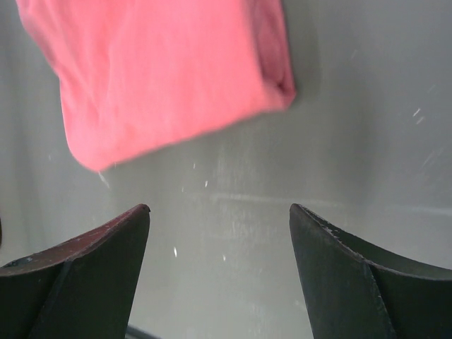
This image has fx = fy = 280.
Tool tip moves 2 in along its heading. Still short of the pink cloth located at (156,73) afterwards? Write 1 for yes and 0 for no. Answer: 1
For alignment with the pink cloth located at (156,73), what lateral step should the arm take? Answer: Close to 0.049 m to the left.
